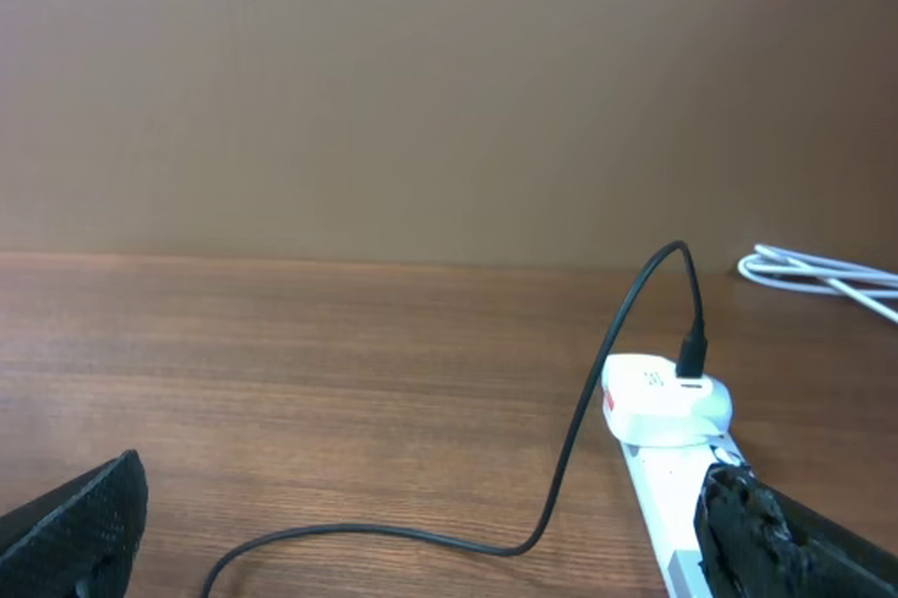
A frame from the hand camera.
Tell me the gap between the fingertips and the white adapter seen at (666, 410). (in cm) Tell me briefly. Distance is 27.7 centimetres.
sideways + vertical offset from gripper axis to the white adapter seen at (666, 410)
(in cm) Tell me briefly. Move the gripper 13.9 centimetres right and 13.5 centimetres down.
